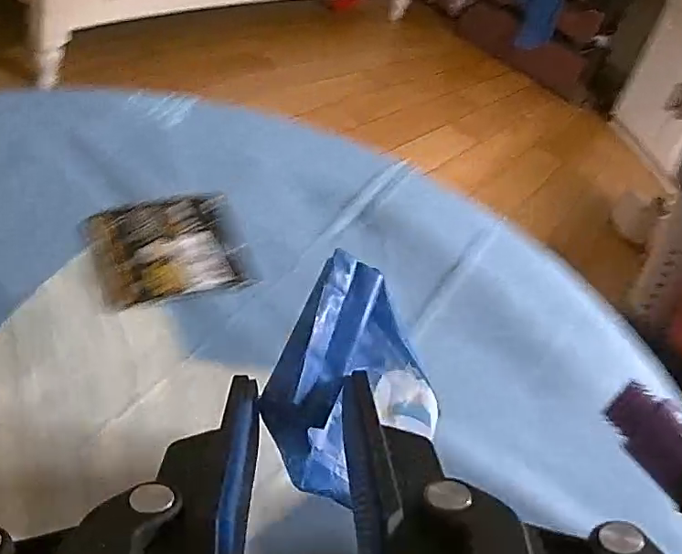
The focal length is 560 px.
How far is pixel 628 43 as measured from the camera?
8.598 feet

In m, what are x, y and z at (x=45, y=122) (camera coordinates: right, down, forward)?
(-0.158, -0.082, 0.265)

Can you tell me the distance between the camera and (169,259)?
0.774ft

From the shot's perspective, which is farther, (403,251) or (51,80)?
(51,80)

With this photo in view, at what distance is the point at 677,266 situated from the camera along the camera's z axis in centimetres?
74.1

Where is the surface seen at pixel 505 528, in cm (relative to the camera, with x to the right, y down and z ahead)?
(2.3, 3.5, 7.0)

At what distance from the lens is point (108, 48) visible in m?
1.524

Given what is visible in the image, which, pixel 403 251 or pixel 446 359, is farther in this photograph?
pixel 403 251

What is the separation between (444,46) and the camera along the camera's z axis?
8.119 ft

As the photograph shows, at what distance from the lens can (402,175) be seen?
33.2 cm

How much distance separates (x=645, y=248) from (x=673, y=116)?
88.7 cm

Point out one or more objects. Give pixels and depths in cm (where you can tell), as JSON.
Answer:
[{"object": "blue wipes packet", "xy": [342, 367]}, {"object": "black card", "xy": [168, 252], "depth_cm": 23.8}]

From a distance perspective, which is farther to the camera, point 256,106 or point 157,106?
point 256,106

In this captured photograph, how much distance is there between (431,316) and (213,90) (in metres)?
1.422

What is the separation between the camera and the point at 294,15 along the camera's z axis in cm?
218.0

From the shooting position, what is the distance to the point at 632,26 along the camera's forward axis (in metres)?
2.568

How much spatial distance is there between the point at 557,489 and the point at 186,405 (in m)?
0.153

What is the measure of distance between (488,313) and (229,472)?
0.698 feet
